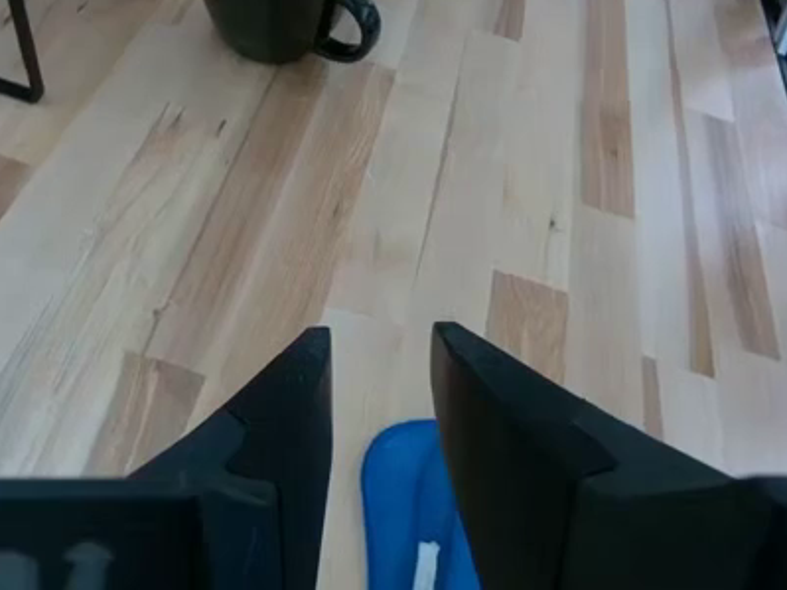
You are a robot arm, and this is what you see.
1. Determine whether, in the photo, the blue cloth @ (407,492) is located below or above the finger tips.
The blue cloth @ (407,492) appears below the finger tips in the photo.
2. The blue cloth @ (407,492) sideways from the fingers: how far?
29 millimeters right, roughly.
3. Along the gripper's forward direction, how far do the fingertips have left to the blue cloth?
134 millimeters along the approach axis.
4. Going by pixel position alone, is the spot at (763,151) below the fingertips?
No.
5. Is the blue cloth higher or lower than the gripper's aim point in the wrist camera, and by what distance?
Just 148 millimeters down.
